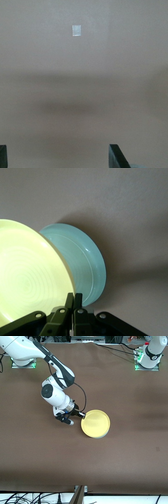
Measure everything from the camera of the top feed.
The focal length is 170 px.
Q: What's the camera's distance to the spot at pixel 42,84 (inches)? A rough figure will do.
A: Roughly 21 in.
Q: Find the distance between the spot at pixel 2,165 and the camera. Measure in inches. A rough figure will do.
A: Close to 5 in.
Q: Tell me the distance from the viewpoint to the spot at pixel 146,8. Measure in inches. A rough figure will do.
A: Roughly 20 in from the viewpoint.
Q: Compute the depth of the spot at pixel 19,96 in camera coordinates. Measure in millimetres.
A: 532 mm or so.
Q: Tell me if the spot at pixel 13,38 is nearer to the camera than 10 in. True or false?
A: False
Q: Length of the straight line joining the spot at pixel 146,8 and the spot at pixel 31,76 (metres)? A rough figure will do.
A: Approximately 0.39 m.
